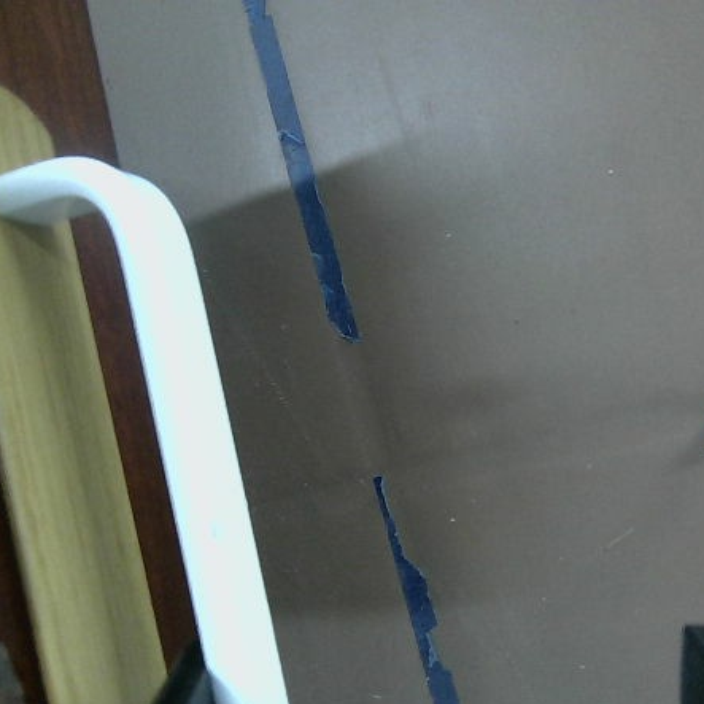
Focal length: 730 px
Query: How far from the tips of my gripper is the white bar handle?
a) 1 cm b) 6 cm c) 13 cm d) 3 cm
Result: c)
